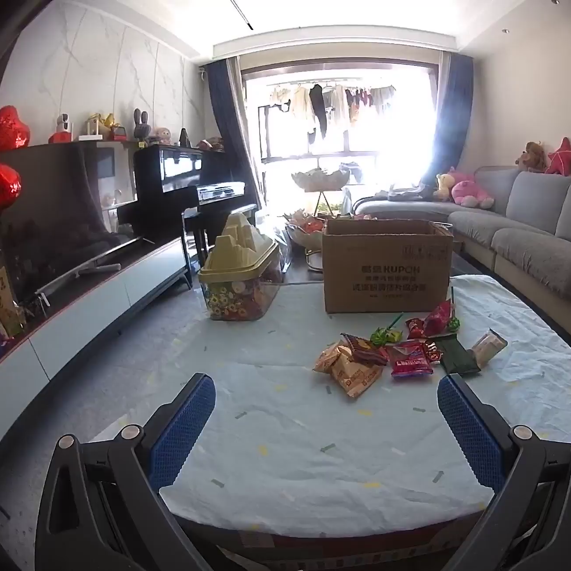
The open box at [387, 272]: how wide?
about 23.0 cm

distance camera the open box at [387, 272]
about 46.1 cm

